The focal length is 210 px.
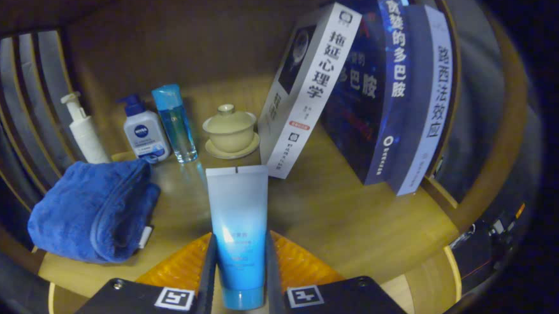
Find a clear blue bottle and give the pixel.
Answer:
(175, 123)

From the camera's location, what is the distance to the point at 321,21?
177 millimetres

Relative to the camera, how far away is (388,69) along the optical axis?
0.529 feet

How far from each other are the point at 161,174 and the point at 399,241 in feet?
1.096

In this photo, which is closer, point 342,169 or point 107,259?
point 107,259

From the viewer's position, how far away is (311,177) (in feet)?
0.892

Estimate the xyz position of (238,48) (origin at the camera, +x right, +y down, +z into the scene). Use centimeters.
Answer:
(-6.0, -20.8, 30.0)

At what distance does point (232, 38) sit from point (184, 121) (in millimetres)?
179

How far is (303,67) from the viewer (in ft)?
0.683

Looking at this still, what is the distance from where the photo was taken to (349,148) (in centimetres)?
28.8

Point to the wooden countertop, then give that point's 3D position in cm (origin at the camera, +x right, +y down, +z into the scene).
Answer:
(340, 218), at (6.7, 7.4, 21.0)

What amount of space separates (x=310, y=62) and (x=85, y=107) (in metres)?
0.405

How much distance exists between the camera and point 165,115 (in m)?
0.252

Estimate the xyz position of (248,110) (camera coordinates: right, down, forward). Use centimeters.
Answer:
(-5.5, -10.0, 37.7)

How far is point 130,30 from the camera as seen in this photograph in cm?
21.5

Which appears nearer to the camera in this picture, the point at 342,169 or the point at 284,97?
the point at 284,97

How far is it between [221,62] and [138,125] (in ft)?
0.592

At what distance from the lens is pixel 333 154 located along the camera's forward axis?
0.317 m

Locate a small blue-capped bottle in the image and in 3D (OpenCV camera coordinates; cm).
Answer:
[144,132], at (-20.6, -4.4, 27.1)

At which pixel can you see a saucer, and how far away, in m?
[232, 155], 0.300 m

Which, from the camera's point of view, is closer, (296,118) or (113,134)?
(296,118)

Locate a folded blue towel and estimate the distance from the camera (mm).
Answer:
(97, 212), 132 mm

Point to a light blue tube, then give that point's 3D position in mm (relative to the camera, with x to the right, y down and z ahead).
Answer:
(238, 218), at (-25, 44, 123)
